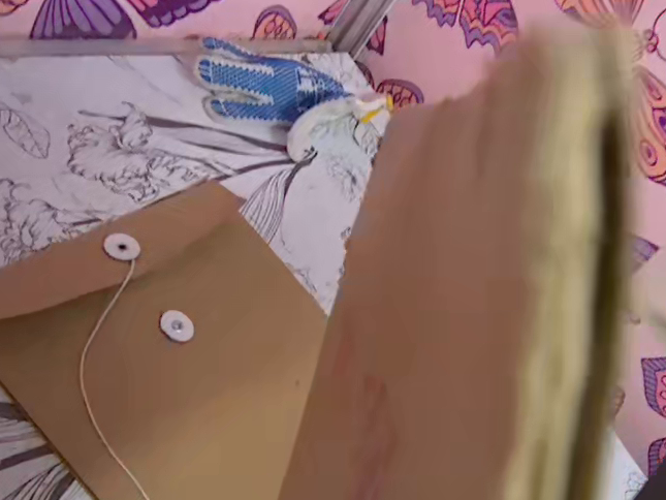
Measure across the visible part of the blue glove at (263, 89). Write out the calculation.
Physical size ≈ 12.6 cm
Opposite edges: (196, 72), (318, 104)
Apparent size = √((318 - 196)² + (104 - 72)²) = 126 px
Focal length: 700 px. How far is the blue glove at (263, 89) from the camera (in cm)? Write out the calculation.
Depth = focal length × physical size / apparent size = 700 × 12.6 / 126 = 70.0 cm
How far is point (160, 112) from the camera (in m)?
0.595
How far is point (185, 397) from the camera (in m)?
0.470
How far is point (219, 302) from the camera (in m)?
0.527
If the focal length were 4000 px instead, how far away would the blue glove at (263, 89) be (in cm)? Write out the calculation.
Depth = focal length × physical size / apparent size = 4000 × 12.6 / 126 = 400.0 cm
